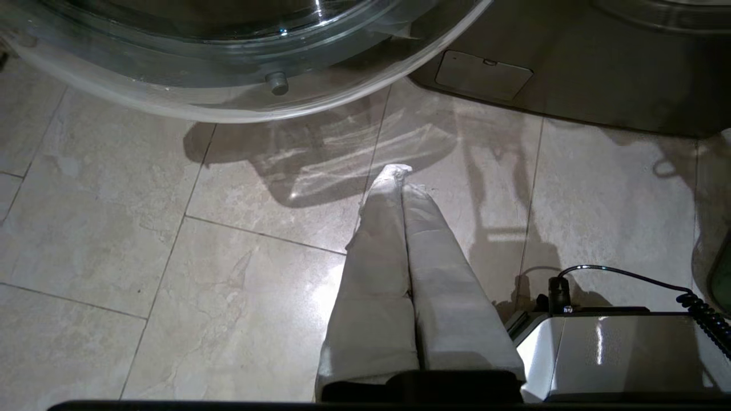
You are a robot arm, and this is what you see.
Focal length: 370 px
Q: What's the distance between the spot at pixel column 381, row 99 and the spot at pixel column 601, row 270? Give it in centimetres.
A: About 57.4 centimetres
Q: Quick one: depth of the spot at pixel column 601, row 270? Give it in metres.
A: About 0.739 metres
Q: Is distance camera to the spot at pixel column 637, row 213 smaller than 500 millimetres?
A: No
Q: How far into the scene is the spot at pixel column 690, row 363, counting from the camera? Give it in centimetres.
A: About 46.2 centimetres
